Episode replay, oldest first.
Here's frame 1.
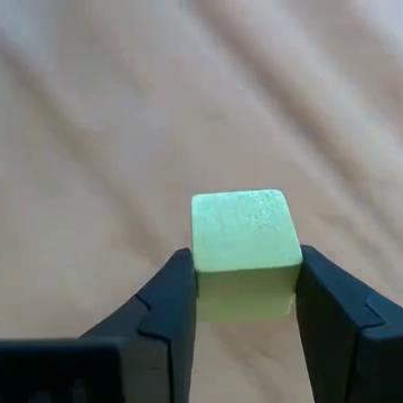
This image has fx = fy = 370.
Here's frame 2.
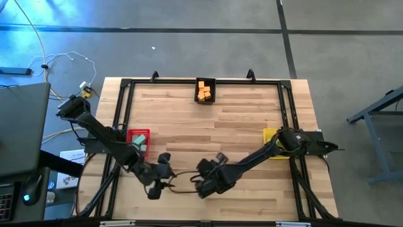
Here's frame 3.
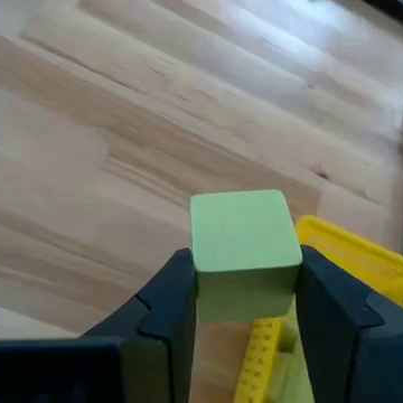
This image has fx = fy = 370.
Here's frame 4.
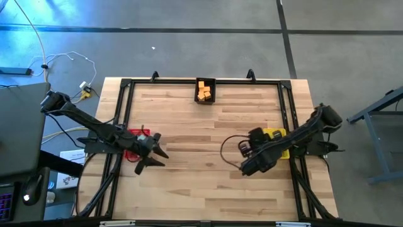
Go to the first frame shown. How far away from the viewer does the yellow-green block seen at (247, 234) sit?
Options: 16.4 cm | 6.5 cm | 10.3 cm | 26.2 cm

10.3 cm

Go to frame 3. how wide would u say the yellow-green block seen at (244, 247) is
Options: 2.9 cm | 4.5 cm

2.9 cm

